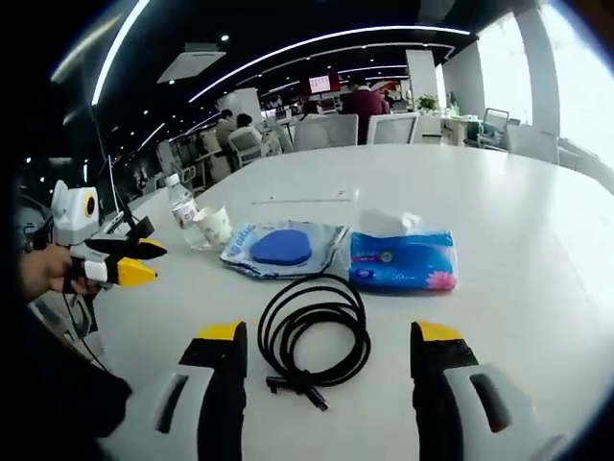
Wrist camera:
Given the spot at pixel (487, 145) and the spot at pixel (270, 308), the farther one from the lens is the spot at pixel (487, 145).
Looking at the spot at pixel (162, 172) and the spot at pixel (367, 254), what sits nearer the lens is the spot at pixel (367, 254).
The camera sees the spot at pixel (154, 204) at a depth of 5.0 feet.
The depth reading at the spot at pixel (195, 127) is 13.9 feet.
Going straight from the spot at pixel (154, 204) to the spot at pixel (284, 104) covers 10.4 feet.
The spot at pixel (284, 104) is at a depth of 11.4 feet.
